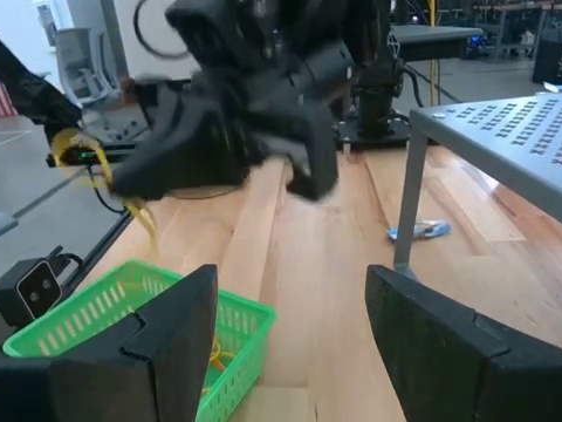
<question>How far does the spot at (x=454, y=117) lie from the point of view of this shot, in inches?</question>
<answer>11.0 in.</answer>
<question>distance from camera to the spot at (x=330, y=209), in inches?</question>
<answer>19.7 in.</answer>
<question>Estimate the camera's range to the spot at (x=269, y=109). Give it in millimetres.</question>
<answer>209 mm.</answer>
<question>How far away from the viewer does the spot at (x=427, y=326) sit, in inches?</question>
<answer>3.1 in.</answer>
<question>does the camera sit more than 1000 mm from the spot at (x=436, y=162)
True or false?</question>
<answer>False.</answer>
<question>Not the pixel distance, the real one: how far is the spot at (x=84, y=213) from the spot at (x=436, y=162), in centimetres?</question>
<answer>230.9 cm.</answer>
